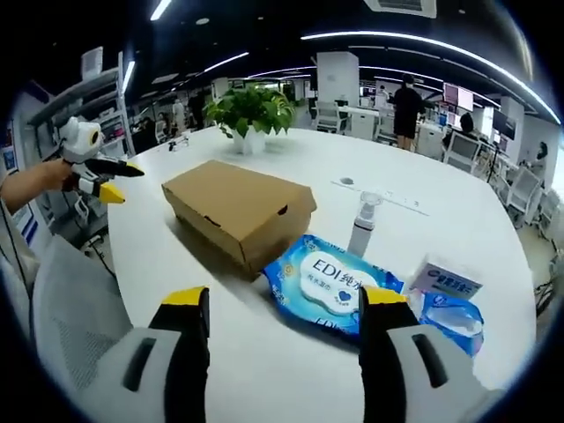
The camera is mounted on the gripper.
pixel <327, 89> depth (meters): 4.68
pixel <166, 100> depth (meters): 4.76
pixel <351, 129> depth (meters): 2.83
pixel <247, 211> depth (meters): 0.26
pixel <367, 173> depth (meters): 0.56
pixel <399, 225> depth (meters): 0.34
